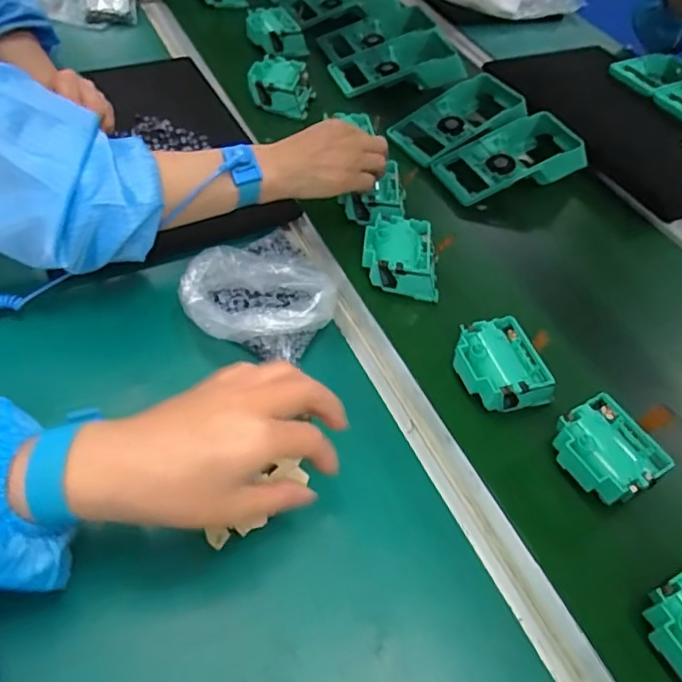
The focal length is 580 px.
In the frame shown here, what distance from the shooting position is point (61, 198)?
0.43m

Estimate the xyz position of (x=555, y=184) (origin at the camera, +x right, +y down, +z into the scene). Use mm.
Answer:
(272, -199, 738)

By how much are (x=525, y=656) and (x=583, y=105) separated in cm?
73.9

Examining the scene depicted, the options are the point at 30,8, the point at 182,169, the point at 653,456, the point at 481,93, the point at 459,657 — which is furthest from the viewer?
the point at 481,93

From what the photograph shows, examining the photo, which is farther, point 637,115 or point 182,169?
point 637,115

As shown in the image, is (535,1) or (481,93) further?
(535,1)

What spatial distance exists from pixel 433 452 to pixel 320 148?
299mm

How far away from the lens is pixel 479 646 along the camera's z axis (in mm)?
382

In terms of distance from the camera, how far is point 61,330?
50.6 centimetres

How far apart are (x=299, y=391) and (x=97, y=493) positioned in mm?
124

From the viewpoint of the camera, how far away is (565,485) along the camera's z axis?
46.9 centimetres

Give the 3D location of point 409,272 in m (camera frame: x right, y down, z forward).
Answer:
(0.064, -0.064, 0.548)

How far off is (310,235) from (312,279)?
0.444 feet

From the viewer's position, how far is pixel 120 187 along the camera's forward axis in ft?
1.44

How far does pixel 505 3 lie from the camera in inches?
41.20

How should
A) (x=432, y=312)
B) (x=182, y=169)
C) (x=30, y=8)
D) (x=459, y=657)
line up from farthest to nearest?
(x=30, y=8), (x=432, y=312), (x=182, y=169), (x=459, y=657)

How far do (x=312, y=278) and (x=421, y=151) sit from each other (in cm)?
33.2

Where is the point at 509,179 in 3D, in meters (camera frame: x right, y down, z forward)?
(0.200, -0.192, 0.692)

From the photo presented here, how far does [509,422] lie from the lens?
50.1 cm

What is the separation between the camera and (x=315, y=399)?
36.6cm

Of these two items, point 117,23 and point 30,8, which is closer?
point 30,8

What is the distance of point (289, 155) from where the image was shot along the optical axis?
54.1cm

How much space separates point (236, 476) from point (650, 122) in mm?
791
